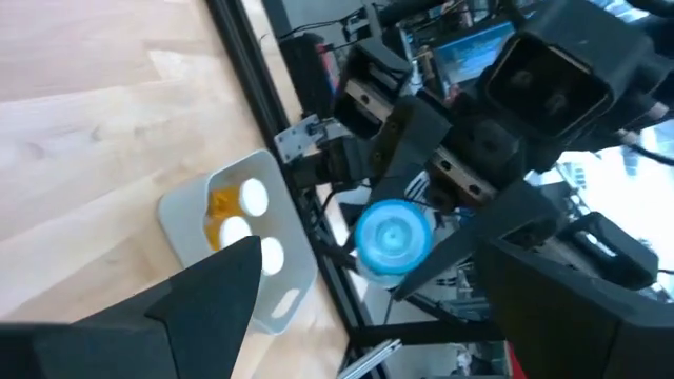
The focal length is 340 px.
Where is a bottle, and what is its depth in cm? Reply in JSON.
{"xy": [392, 235], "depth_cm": 14.3}
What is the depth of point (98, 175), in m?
0.313
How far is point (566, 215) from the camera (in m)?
0.158
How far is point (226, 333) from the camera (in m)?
0.082
